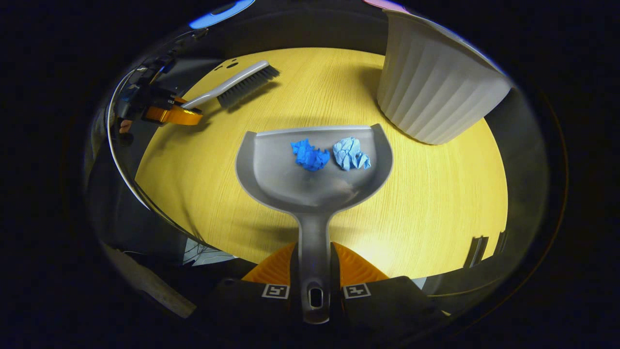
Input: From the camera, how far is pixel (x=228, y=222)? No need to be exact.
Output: Approximately 198 millimeters.
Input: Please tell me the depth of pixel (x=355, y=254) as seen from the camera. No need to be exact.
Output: It's about 110 millimeters away.
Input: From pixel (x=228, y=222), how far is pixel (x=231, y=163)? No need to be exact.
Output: approx 106 millimeters
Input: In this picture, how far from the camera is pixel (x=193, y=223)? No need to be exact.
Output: The camera is 200 millimeters from pixel (x=193, y=223).
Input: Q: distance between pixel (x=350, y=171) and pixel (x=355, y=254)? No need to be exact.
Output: It's about 111 millimeters.
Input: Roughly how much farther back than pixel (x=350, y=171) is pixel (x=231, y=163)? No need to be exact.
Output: Pixel (x=231, y=163) is farther by 41 millimeters.
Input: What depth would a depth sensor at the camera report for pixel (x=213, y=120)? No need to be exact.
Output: I'd estimate 266 millimeters.
